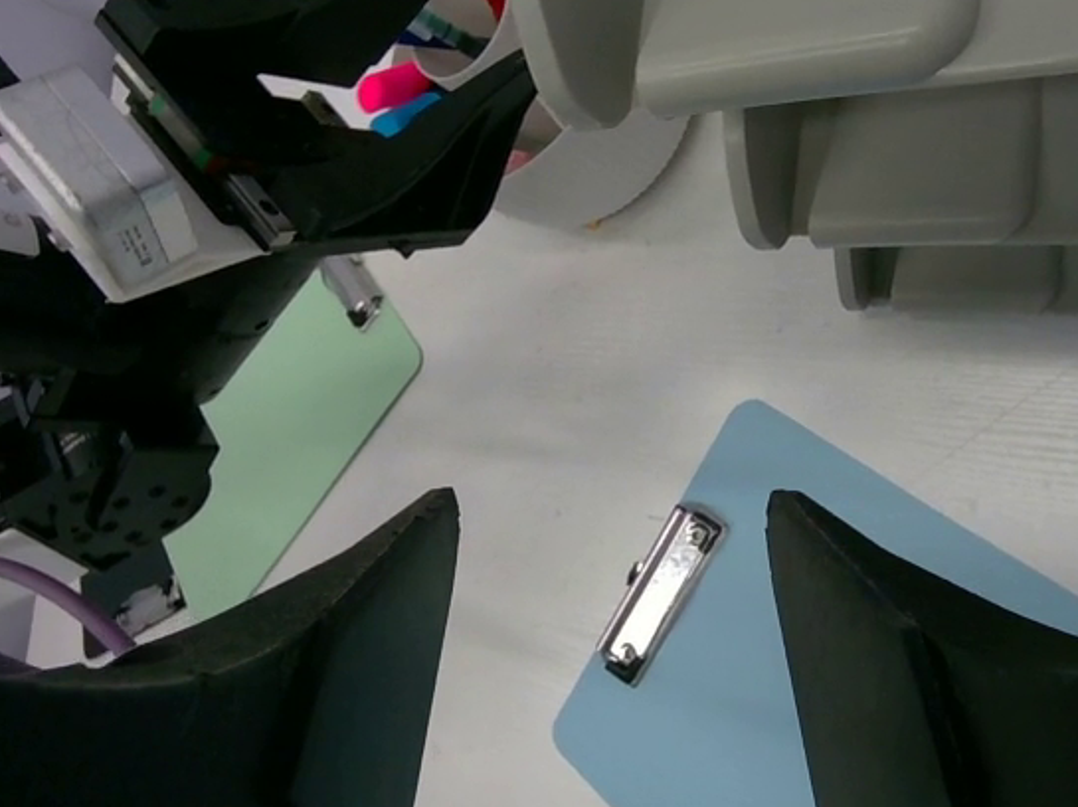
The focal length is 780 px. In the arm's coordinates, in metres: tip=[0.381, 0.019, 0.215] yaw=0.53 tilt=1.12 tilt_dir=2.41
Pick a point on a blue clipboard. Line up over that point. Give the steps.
Blue clipboard: at (693, 752)
Where the gripper would land: (896, 521)
Offset right in the picture: about -0.104 m
Offset up in the picture: about -0.107 m
Picture right, in the arm's axes = (cos(yaw), sin(yaw)) = (cos(0.53), sin(0.53)) = (0.863, 0.506)
Picture up, in the arm's axes = (-sin(yaw), cos(yaw)) = (-0.506, 0.863)
Move = offset right * picture right + offset up * picture up = -0.104 * (0.863, 0.506) + (-0.107) * (-0.506, 0.863) = (-0.036, -0.145) m
Target = tip + move = (0.381, 0.019) + (-0.036, -0.145) = (0.345, -0.126) m
Distance to move = sqrt((-0.036)^2 + (-0.145)^2) = 0.149 m
Lined up before moving (within 0.02 m)? 0.149 >= 0.02, so no
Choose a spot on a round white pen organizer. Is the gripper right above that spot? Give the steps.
Round white pen organizer: at (582, 175)
Where the gripper would land: (896, 521)
Offset right in the picture: about -0.117 m
Offset up in the picture: about 0.166 m
Picture right, in the arm's axes = (cos(yaw), sin(yaw)) = (cos(0.53), sin(0.53)) = (0.863, 0.506)
Picture up, in the arm's axes = (-sin(yaw), cos(yaw)) = (-0.506, 0.863)
Move = offset right * picture right + offset up * picture up = -0.117 * (0.863, 0.506) + 0.166 * (-0.506, 0.863) = (-0.185, 0.084) m
Target = tip + move = (0.381, 0.019) + (-0.185, 0.084) = (0.196, 0.103) m
Distance to move = sqrt((-0.185)^2 + 0.084^2) = 0.203 m
Lined up (within 0.02 m)? 0.203 >= 0.02, so no
